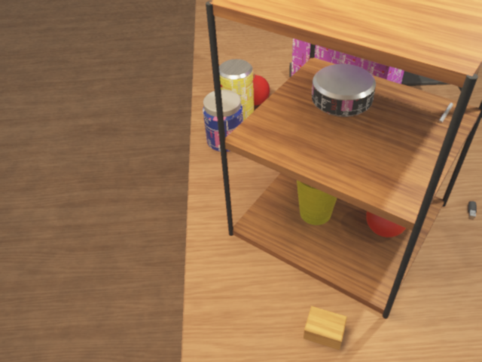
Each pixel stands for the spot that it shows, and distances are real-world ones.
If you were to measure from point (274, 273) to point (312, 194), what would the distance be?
0.431 feet

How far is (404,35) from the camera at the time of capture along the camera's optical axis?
1.352ft

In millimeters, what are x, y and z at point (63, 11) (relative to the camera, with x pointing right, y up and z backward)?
(-1064, 1015, -2778)

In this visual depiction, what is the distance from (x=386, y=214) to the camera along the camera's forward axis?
1.686 feet

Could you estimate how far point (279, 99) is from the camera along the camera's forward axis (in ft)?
2.186

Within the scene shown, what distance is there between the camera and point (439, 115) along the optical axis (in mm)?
625

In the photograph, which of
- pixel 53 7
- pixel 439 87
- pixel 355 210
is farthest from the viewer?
pixel 53 7

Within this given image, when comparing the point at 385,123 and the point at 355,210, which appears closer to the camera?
the point at 385,123

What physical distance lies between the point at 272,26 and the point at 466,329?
0.472 meters

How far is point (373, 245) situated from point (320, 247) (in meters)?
0.080

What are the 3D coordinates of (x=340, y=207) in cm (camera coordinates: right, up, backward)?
(16.4, -4.3, -76.2)

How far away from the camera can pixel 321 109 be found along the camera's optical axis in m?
0.635

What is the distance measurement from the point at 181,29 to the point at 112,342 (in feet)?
5.929

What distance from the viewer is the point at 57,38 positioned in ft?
8.346

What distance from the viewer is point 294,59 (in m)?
0.852

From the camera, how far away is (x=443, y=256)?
0.700 m

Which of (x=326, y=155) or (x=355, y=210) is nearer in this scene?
(x=326, y=155)

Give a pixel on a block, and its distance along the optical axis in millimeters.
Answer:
(324, 327), 600 millimeters
